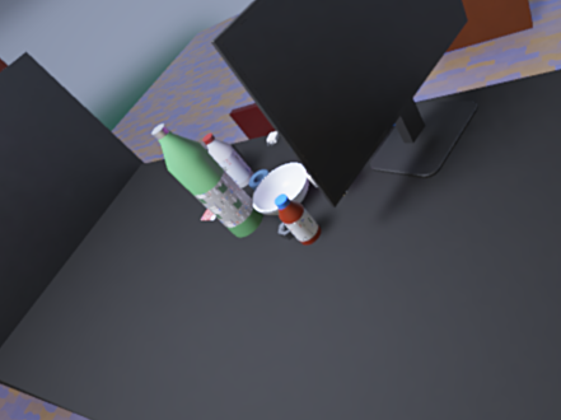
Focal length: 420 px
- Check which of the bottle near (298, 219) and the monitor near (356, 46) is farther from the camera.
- The bottle is more distant.
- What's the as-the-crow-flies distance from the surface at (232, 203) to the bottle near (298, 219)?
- 19.7 centimeters or so.
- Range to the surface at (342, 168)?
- Looks like 73.6 centimeters.
